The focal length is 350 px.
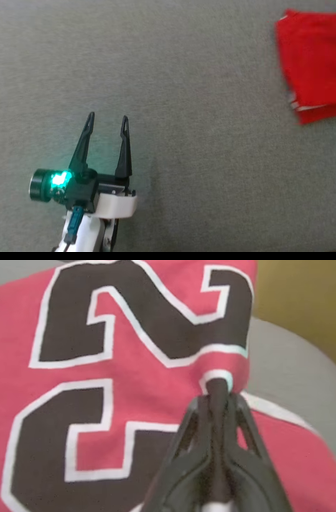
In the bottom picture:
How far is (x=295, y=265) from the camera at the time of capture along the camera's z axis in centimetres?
40.2

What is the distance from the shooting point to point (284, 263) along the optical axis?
40.9 centimetres

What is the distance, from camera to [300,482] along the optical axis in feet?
0.615

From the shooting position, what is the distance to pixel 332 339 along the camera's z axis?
467mm

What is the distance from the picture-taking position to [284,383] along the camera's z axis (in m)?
0.309

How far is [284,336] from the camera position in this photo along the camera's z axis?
370mm

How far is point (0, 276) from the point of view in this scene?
0.286 metres

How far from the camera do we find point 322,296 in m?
0.415

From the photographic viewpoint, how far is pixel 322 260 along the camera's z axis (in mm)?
383
